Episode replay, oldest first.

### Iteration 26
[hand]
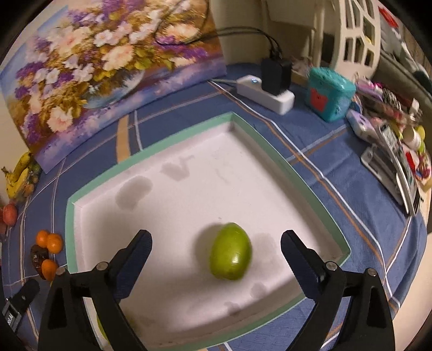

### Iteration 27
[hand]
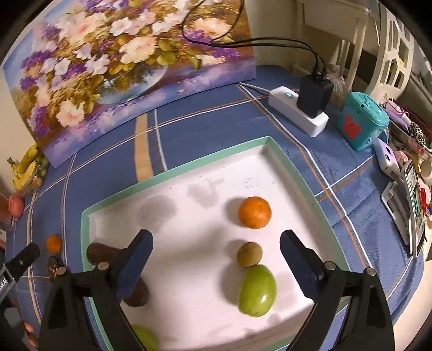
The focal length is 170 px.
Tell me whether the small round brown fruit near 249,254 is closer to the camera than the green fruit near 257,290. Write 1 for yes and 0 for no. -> 0
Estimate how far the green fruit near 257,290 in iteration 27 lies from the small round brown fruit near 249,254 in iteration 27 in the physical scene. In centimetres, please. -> 4 centimetres
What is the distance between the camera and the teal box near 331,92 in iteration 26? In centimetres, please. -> 20 centimetres
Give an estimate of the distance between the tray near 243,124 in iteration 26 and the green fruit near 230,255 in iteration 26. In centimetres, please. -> 17 centimetres
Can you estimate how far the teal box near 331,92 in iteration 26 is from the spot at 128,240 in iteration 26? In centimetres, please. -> 38 centimetres
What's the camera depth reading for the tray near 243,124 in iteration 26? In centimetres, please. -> 22 centimetres
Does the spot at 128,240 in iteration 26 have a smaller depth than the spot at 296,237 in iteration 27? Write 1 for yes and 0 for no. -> 0
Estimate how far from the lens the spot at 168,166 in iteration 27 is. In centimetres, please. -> 23 centimetres
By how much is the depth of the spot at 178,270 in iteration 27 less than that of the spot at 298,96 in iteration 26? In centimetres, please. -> 12 centimetres
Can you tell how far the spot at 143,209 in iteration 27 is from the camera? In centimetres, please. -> 21 centimetres
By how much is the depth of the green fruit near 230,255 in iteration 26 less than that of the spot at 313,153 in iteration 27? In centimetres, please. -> 10 centimetres
